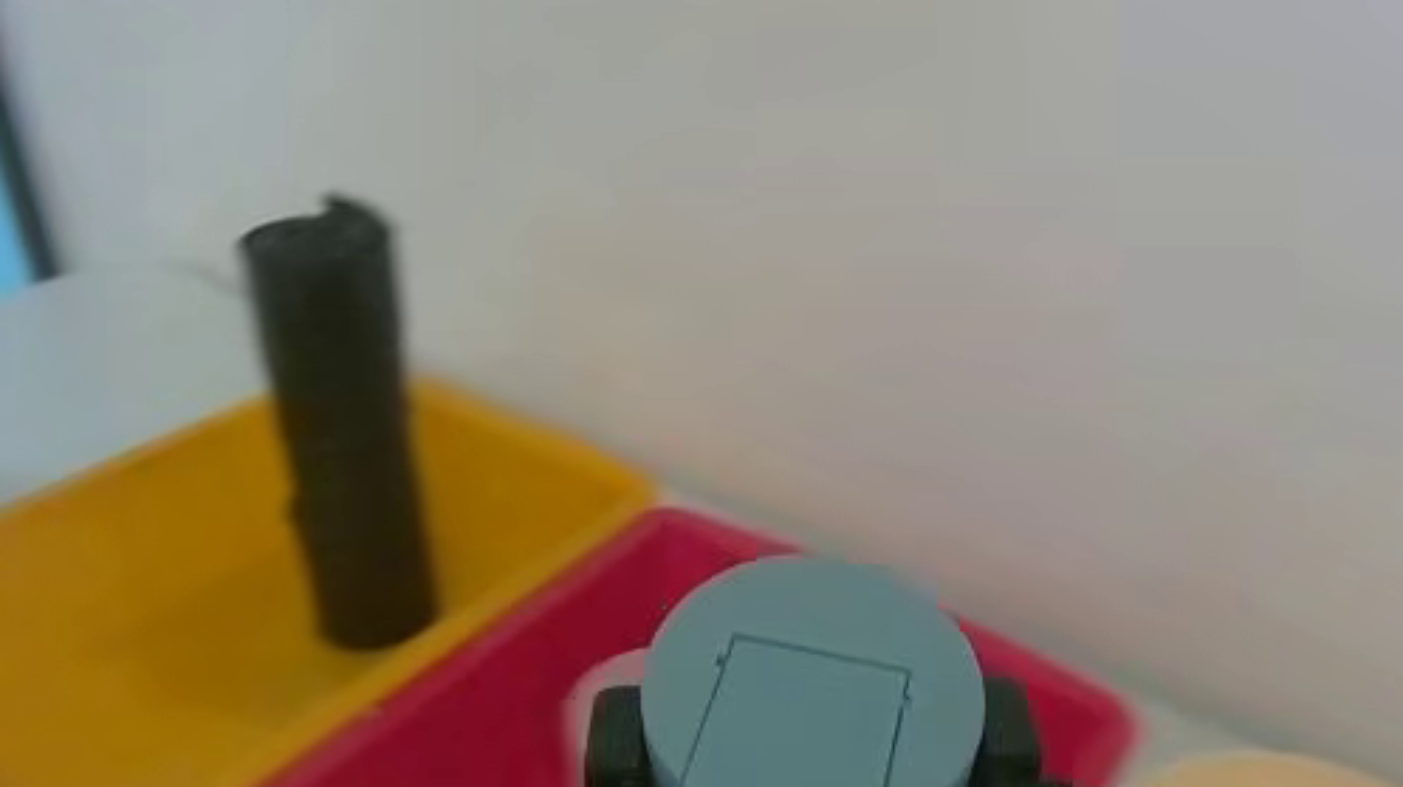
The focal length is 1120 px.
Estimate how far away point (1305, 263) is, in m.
0.350
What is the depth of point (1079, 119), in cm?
37.0
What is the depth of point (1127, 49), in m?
0.353
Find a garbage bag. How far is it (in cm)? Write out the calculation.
Location: (348, 432)
Endpoints: (284, 437), (408, 412)
Apparent size = √((408 − 284)² + (437 − 412)²) = 126 px
Real size ≈ 4.2 cm
Depth = focal length × real size / apparent size = 1120 × 4.2 / 126 = 37.3 cm
